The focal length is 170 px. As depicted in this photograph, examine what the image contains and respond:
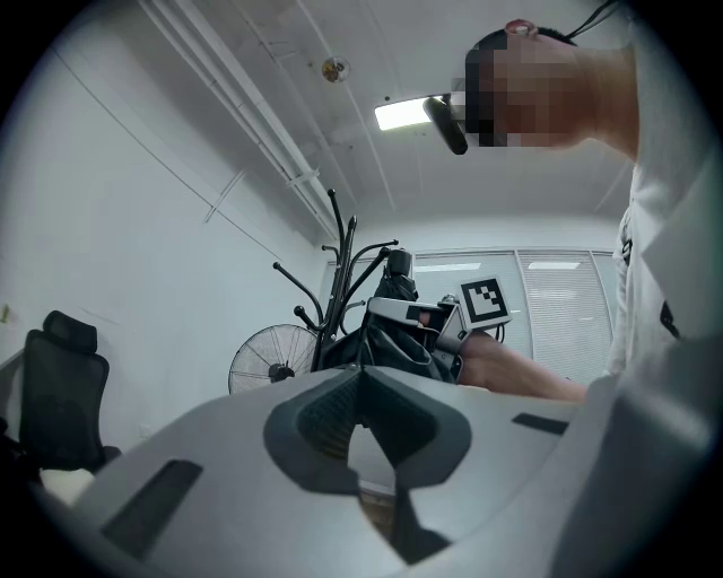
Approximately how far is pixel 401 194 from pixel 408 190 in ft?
0.428

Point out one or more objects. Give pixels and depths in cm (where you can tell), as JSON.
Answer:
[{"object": "floor fan", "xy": [271, 362]}, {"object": "umbrella", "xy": [390, 339], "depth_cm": 21.3}, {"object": "stand", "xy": [340, 277], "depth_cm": 46.1}]

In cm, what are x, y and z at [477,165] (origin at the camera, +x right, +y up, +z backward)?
(152.2, 161.5, -170.6)

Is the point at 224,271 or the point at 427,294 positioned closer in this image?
the point at 224,271

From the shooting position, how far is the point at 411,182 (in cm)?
214.9

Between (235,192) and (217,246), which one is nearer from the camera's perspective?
(217,246)

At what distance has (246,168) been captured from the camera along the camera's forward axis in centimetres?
129.5

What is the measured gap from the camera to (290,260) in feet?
6.362

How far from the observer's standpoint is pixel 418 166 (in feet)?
5.239

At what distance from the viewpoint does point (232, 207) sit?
1.213 metres

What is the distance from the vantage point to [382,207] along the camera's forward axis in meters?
2.253

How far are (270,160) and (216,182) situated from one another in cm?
50.5

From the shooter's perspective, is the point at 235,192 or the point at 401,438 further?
the point at 235,192

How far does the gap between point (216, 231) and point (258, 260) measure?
47.4 cm

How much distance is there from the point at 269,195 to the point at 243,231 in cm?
56.9

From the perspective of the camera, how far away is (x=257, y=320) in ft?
4.715

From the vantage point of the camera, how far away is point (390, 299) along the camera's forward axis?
0.770ft

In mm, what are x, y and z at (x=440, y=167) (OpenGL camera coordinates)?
(1037, 1597, -1875)
